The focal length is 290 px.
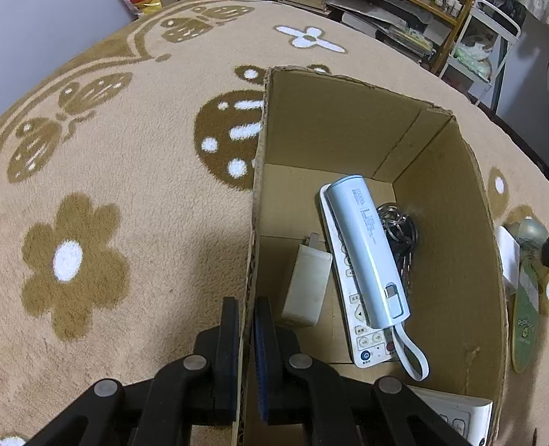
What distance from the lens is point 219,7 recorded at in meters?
0.42

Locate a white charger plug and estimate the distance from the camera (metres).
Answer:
(306,284), 0.175 metres

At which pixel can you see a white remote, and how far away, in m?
(360, 328), 0.197 m

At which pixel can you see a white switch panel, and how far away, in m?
(458, 412), 0.118 m

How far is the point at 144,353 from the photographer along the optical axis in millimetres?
175

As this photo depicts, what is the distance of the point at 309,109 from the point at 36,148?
11.69 inches

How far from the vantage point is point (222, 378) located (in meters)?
0.07

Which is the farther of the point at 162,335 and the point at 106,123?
the point at 106,123

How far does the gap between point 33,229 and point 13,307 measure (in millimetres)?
75

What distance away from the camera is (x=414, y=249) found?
22.1 cm

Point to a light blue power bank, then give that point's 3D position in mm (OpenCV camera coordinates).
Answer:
[372, 254], at (66, 20, 185)

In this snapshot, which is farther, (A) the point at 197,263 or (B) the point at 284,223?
(B) the point at 284,223

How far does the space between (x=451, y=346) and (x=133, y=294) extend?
0.760 ft

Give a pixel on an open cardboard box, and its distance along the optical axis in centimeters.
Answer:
[453, 216], 17.7 centimeters

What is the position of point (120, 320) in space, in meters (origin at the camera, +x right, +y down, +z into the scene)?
(-0.112, 0.072, 0.181)

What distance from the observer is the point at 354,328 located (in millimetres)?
198

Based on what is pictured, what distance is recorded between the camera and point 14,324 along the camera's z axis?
15.7cm

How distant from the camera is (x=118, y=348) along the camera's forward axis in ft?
0.56

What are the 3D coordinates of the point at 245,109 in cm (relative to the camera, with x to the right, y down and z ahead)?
(-2.7, -11.6, 27.6)

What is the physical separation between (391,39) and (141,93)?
102.7 cm

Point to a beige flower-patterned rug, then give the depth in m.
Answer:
(85, 161), 0.234 m

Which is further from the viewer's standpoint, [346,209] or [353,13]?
[353,13]

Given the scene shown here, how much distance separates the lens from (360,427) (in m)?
0.07
